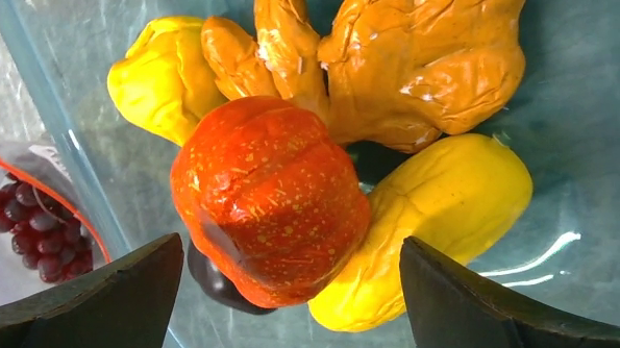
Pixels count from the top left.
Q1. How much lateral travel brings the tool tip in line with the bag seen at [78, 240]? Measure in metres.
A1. It's 0.22 m to the left.

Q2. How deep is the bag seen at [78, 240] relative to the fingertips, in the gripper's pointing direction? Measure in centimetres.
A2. About 14 cm, forward only.

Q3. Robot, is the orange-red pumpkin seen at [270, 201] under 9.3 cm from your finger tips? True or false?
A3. true

